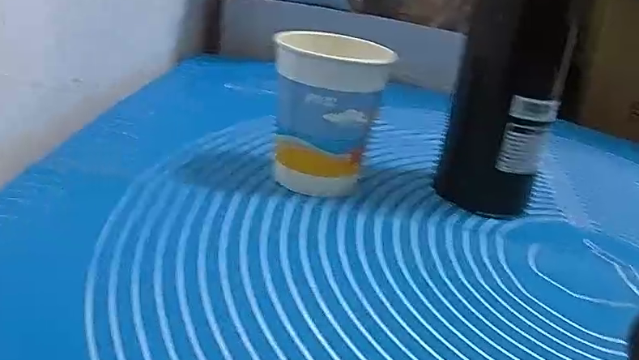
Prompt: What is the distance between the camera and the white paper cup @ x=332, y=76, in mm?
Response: 317mm

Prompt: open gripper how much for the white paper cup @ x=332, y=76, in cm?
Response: 5.7cm

